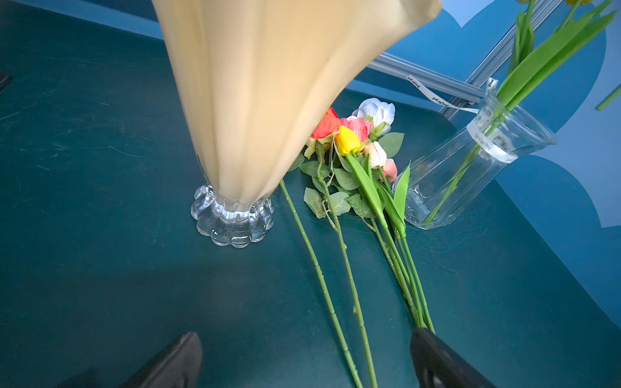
point [438, 194] observed depth: 31.4 centimeters
distance to point [514, 221] minus distance to point [263, 83]: 38.5 centimeters
lens-to-point [49, 330] distance: 15.2 centimeters
range to point [125, 182]: 22.0 centimeters
point [196, 272] observed depth: 20.3 centimeters
point [196, 272] distance from point [49, 330]: 9.6 centimeters
point [505, 64] depth estimate: 60.5 centimeters
